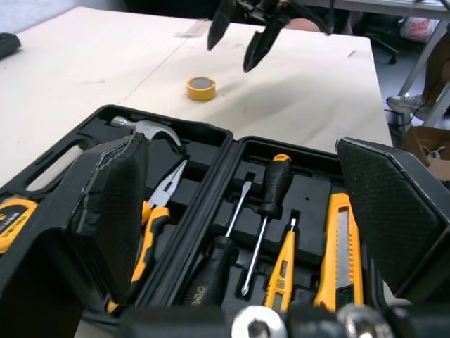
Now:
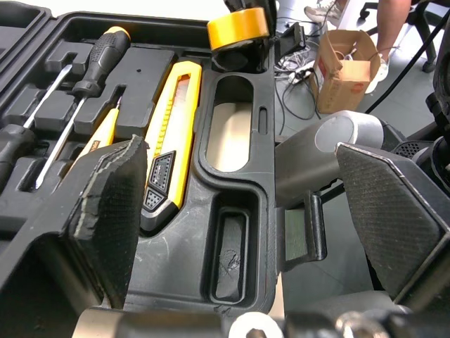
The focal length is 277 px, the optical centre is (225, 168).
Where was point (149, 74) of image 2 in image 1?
[316, 204]
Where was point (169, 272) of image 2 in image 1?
out of view
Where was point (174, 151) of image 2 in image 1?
[352, 285]
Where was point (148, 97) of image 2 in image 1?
[319, 226]
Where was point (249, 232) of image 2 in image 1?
out of view
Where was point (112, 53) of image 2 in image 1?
[284, 180]
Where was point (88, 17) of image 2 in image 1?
[261, 142]
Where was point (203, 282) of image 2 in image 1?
out of view
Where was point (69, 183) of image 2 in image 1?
on the gripper
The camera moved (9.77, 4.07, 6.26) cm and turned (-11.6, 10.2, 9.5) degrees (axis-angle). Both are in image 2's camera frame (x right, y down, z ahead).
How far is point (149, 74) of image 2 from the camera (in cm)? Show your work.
Same point in image 1: (316, 204)
Lens distortion: small
Corrected for the turn = (316, 204) rotated by (11.6, -10.2, -9.5) degrees = (264, 137)
Disparity in x = 264 - 149 = 115 px
Pixels from centre = 264 - 225 = 39 px
Depth = (focal length * move right - pixels from centre * move ahead) / disparity = (277 * 9.77 - 39 * 6.26) / 115 = (2706.29 - 244.14) / 115 = 2462.15 / 115 = 21.4 cm
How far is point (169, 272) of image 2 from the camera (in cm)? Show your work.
Same point in image 1: out of view, so can't triangulate
Depth: about 13.5 cm
